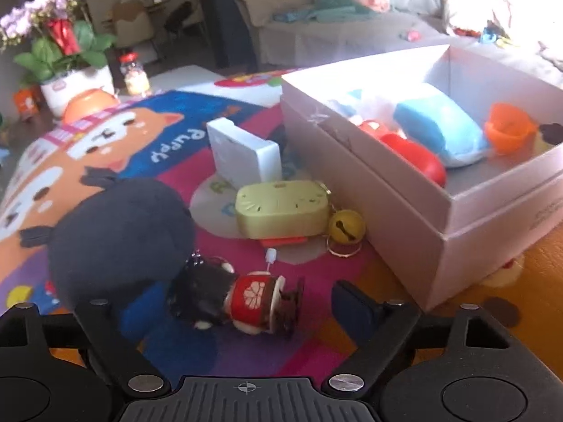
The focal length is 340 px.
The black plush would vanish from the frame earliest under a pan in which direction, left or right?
Right.
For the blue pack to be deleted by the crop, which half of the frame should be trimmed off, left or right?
Right.
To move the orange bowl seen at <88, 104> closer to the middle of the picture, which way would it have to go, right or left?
Right.
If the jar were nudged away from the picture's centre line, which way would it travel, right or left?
Left.
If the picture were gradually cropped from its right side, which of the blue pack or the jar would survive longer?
The jar.
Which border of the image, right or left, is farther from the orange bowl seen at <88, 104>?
Right.
